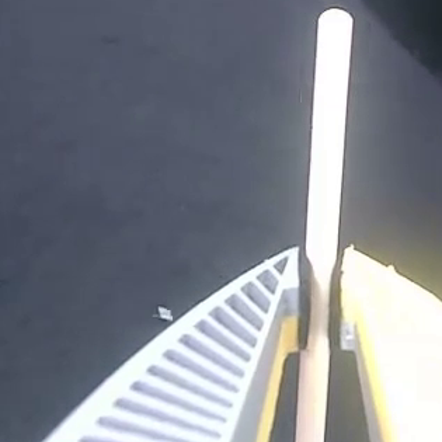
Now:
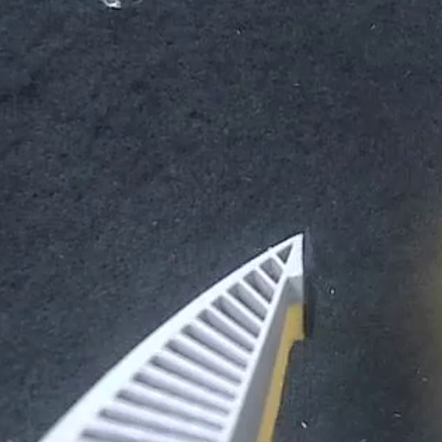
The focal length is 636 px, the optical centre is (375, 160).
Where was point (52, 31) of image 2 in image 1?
hidden
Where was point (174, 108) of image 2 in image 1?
out of view
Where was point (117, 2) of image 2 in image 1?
hidden
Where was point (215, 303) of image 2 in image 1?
on the gripper
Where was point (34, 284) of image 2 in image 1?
out of view
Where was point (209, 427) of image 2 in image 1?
on the gripper
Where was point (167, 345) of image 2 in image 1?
on the gripper
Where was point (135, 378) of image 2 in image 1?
on the gripper
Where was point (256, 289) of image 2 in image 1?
on the gripper
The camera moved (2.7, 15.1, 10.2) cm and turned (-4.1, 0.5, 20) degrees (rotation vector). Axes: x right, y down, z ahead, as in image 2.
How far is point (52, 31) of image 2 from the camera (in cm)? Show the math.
In image 1: hidden, so can't triangulate
Depth ≈ 20.8 cm
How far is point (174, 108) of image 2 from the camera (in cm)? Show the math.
In image 1: out of view, so can't triangulate
Depth ≈ 20.3 cm
